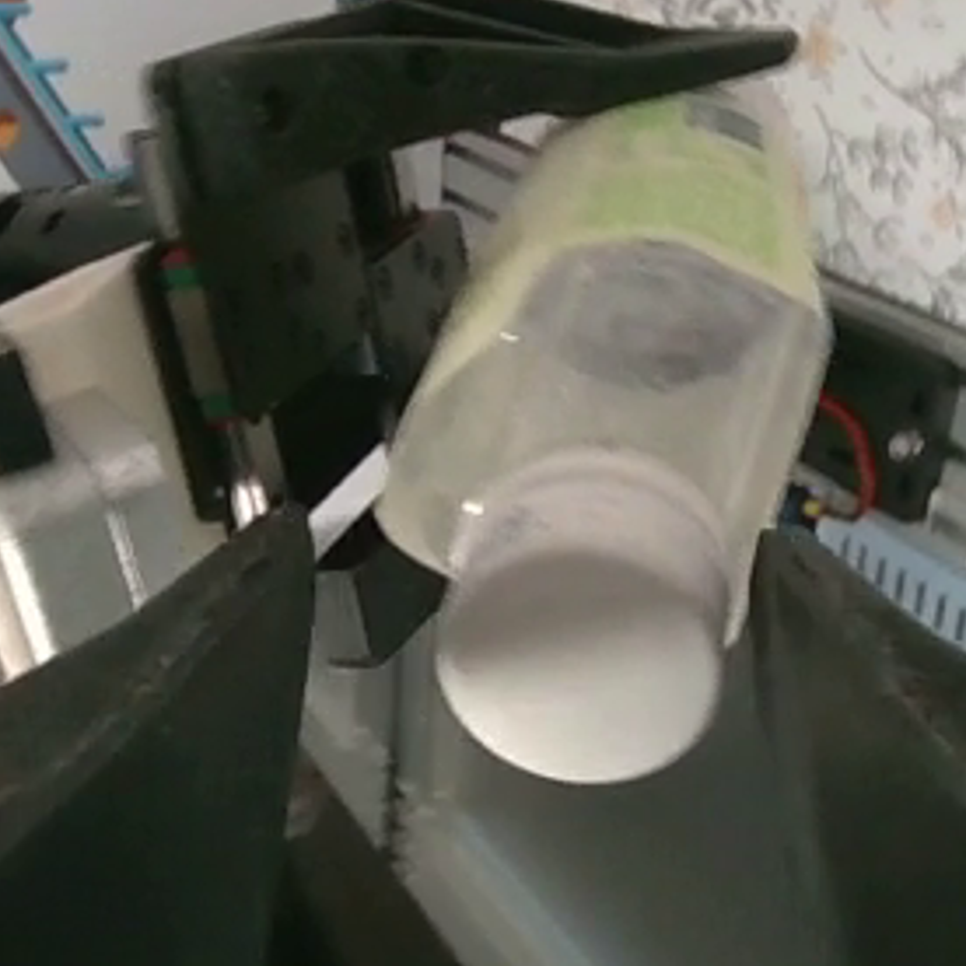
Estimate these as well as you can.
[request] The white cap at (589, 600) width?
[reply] approximately 2.9 cm
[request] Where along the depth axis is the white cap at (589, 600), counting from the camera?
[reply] approximately 13.8 cm
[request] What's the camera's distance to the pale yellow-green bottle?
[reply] approximately 16.5 cm
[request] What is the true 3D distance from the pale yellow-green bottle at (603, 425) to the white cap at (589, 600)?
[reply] approximately 3.2 cm
